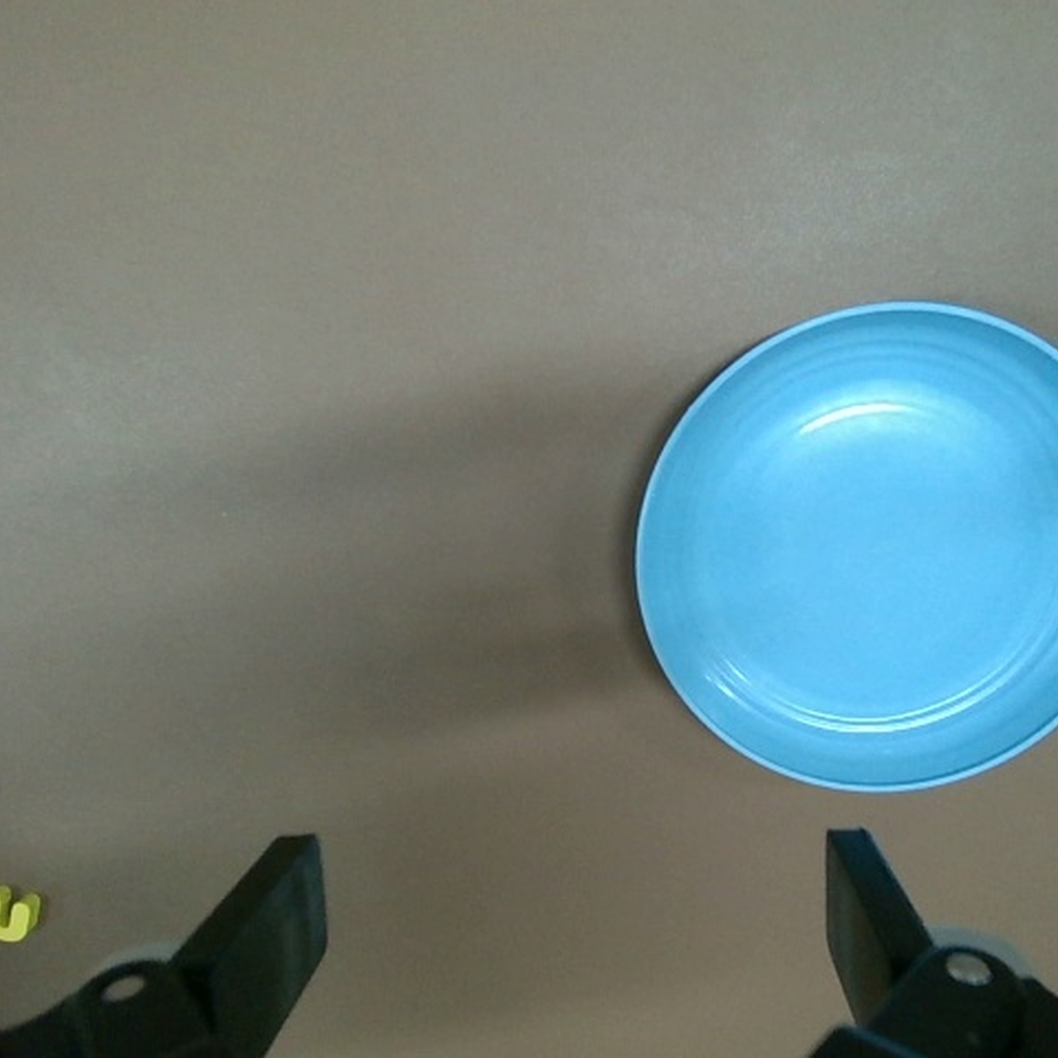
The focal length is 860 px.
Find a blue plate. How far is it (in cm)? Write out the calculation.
Pixel: (893, 545)
Edge pixels: (892, 305), (892, 790)
Size in the image = 790 - 305 = 485 px
Physical size: about 19.6 cm
Depth = focal length * physical size / size in the image = 860 * 19.6 / 485 = 34.8 cm
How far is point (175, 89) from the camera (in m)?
0.324
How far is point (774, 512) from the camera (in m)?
0.349
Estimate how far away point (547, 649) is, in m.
0.373
